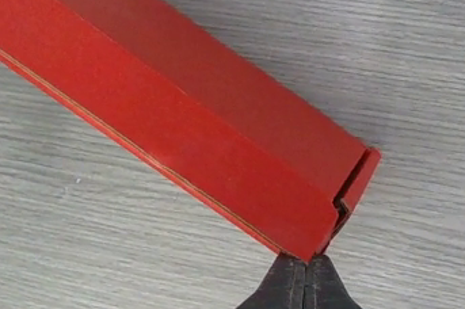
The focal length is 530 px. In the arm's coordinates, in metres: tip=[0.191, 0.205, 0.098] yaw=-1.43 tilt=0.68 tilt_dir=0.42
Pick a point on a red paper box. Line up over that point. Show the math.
Red paper box: pixel (87, 35)
Where the gripper would land: (350, 200)
Error right in the image ≈ -0.063 m
Error up in the image ≈ 0.063 m
Image right, in the arm's axes = (cos(yaw), sin(yaw)) = (cos(-1.43), sin(-1.43)) = (0.140, -0.990)
Image up, in the arm's axes = (-sin(yaw), cos(yaw)) = (0.990, 0.140)
Move = error right * image right + error up * image up = -0.063 * (0.140, -0.990) + 0.063 * (0.990, 0.140) = (0.054, 0.071) m
Target = tip + move = (0.191, 0.205) + (0.054, 0.071) = (0.245, 0.276) m
Length of the move = sqrt(0.054^2 + 0.071^2) = 0.089 m
Lined up before the move (within 0.02 m)? 0.089 >= 0.02, so no
